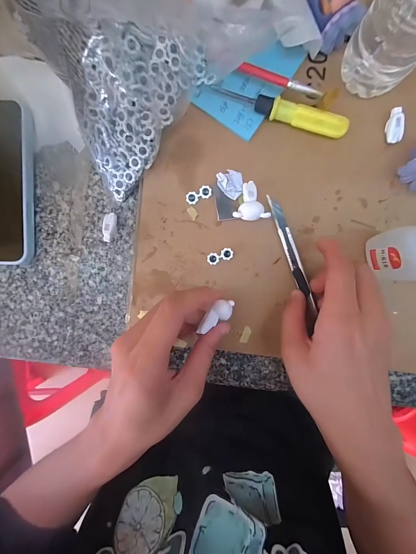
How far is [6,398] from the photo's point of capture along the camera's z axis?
483mm

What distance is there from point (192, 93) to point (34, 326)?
29.5cm

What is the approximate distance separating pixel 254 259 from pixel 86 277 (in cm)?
18.0

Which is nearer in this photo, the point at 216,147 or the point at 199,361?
the point at 199,361

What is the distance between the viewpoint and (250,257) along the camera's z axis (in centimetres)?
22.4

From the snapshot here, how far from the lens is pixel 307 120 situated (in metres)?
0.21

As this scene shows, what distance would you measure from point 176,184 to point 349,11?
0.20m

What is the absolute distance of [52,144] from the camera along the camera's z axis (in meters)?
0.23

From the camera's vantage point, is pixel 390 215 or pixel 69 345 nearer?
pixel 390 215

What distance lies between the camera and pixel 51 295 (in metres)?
0.24

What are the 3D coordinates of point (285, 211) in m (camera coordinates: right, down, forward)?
(0.079, -0.067, 0.225)

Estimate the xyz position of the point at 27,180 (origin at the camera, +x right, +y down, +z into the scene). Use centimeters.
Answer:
(-18.5, -9.9, 22.7)

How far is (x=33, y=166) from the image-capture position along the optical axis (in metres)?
0.23

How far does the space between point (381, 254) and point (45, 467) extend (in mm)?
387

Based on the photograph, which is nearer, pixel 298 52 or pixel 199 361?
pixel 199 361

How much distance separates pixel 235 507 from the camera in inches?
8.51

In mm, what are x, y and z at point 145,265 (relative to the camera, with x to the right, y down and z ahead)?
(-64, -12, 227)

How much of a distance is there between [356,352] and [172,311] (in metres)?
0.13

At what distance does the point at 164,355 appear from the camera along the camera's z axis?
14.0 cm

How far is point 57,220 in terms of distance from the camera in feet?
0.78

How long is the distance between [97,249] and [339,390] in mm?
253
